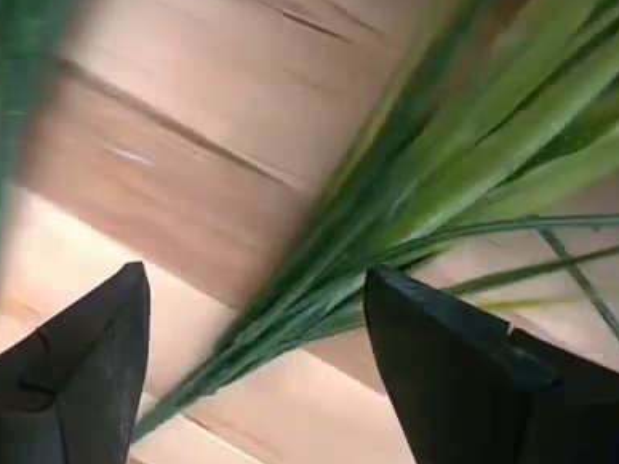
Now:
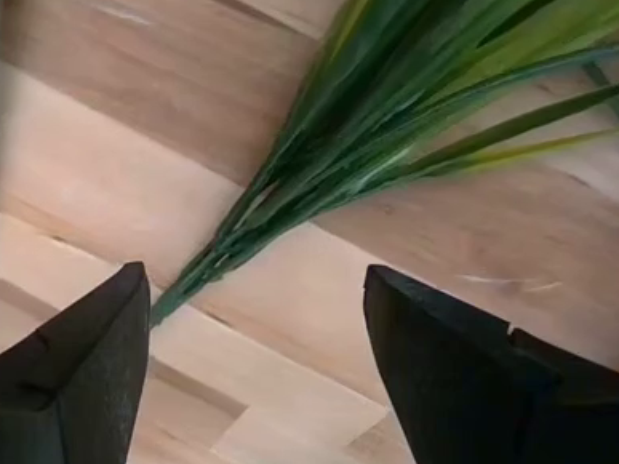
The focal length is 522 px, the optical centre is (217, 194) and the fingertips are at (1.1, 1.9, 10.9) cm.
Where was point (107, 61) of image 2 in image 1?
[112, 191]
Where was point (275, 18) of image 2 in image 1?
[265, 170]
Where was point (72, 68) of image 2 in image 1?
[80, 193]
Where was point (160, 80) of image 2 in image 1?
[160, 211]
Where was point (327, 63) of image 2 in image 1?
[322, 205]
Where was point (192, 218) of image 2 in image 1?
[188, 334]
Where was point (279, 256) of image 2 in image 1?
[270, 378]
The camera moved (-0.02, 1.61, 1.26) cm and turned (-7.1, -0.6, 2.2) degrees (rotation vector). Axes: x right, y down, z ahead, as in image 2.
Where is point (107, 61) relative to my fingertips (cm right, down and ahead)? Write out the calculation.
In image 1: (112, 191)
Lens distortion: small
Corrected for the turn = (112, 191) rotated by (7.1, 0.6, -2.2) degrees = (116, 130)
Parallax in y = 130 - 61 = 69 px
Pixels from centre = 130 - 194 = -64 px
Depth = (focal length · move down - pixels from centre · move ahead) / parallax = (522 · 1.61 - (-64) · 1.26) / 69 = (840.42 - (-80.64)) / 69 = 921.06 / 69 = 13.3 cm
Right of the camera = (x - centre x) · depth / focal length = (107 - 217) · 13.3 / 522 = -2.8 cm
Down from the camera = (y - centre y) · depth / focal length = (61 - 194) · 13.3 / 522 = -3.4 cm
Offset = (right, down, depth) - fingertips = (-2.8, -3.4, 13.3) - (1.1, 1.9, 10.9) = (-3.9, -5.3, 2.4) cm
Between the fingers? no
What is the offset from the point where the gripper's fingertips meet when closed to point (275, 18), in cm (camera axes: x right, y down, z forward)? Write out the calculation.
In image 1: (265, 170)
Lens distortion: small
Corrected for the turn = (265, 170) rotated by (7.1, 0.6, -2.2) degrees = (269, 102)
Parallax in y = 102 - 18 = 84 px
Pixels from centre = 102 - 194 = -92 px
Depth = (focal length · move down - pixels from centre · move ahead) / parallax = (522 · 1.61 - (-92) · 1.26) / 84 = (840.42 - (-115.92)) / 84 = 956.34 / 84 = 11.4 cm
Right of the camera = (x - centre x) · depth / focal length = (275 - 217) · 11.4 / 522 = 1.3 cm
Down from the camera = (y - centre y) · depth / focal length = (18 - 194) · 11.4 / 522 = -3.8 cm
Offset = (right, down, depth) - fingertips = (1.3, -3.8, 11.4) - (1.1, 1.9, 10.9) = (0.2, -5.7, 0.5) cm
Between the fingers? no
